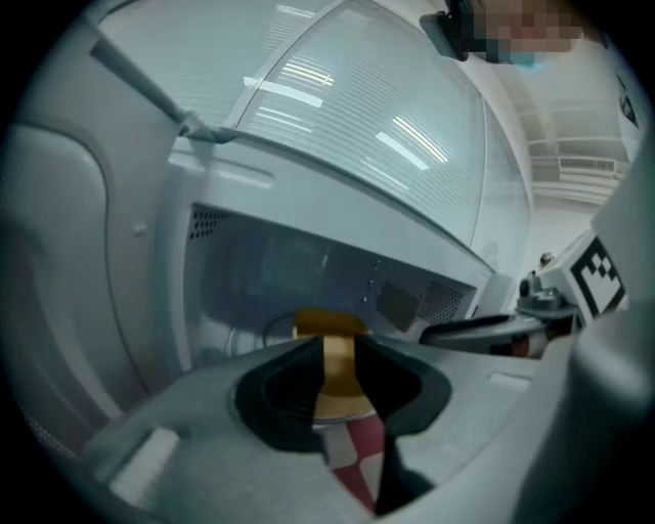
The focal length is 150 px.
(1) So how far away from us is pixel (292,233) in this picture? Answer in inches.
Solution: The camera is 13.2 in from pixel (292,233).
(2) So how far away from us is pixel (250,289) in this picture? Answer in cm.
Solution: 30.9 cm or so.
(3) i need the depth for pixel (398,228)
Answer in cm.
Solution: The camera is 9.2 cm from pixel (398,228).
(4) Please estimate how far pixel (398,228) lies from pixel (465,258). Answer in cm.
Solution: It comes to 10.5 cm.
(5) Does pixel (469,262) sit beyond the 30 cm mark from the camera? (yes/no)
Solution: No
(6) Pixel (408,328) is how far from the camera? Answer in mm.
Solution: Its depth is about 263 mm.
